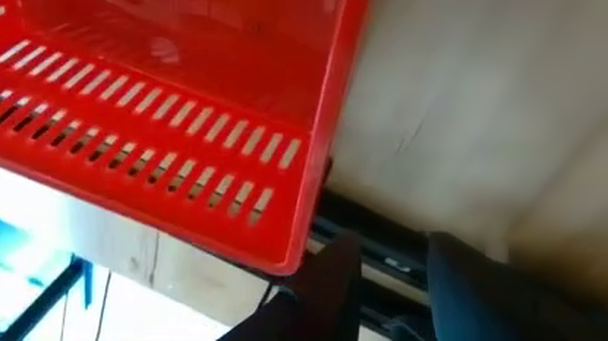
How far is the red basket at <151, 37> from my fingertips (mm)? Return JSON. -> {"result_mm": 184}
